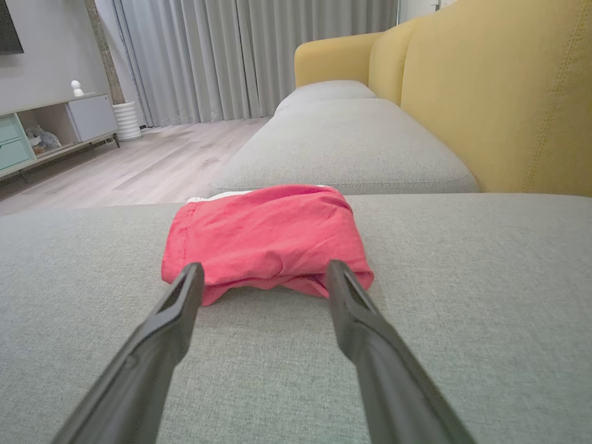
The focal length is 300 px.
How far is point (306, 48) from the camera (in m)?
2.463
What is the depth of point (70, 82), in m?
2.719
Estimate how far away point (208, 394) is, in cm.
18.7
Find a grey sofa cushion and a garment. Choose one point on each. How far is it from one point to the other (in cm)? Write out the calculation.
Grey sofa cushion: pixel (349, 143), depth ≈ 69.0 cm
Garment: pixel (264, 236), depth ≈ 24.3 cm
Gap in the image plane ≈ 30.1 cm
Depth gap = 69.0 − 24.3 = 44.7 cm
Total distance = √(gap in the image plane² + depth gap²) = √(30.1² + 44.7²) = 53.9 cm
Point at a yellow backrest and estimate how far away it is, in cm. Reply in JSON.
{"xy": [527, 88], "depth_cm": 46.3}
